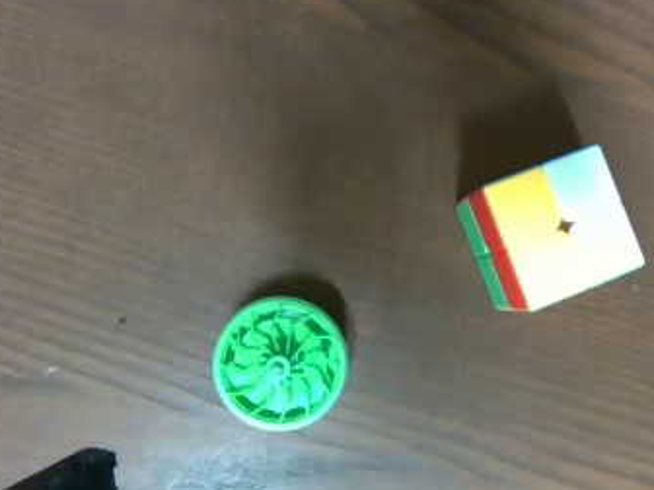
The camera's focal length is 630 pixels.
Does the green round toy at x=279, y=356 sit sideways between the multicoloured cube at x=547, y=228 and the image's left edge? yes
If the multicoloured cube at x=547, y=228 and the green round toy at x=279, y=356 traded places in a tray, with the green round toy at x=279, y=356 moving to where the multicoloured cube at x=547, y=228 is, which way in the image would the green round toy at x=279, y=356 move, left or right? right
